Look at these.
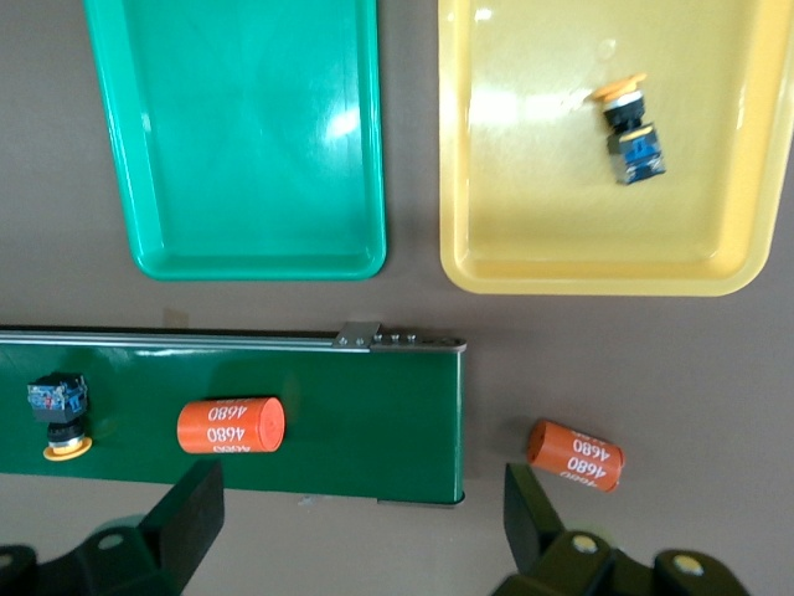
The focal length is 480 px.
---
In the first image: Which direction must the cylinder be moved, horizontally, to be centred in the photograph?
right
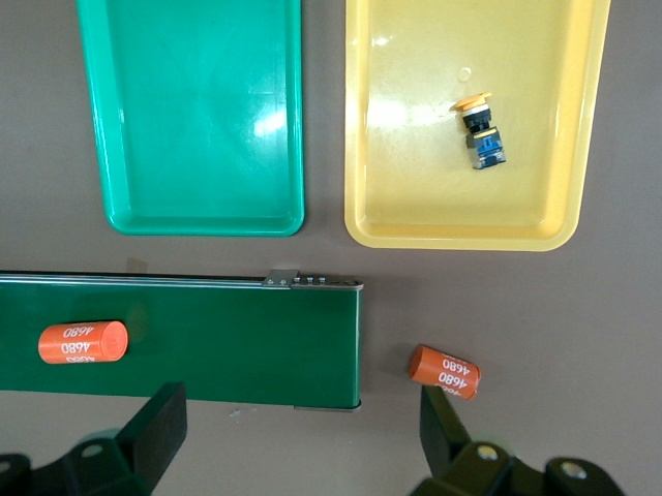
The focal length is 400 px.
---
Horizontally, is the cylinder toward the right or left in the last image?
left
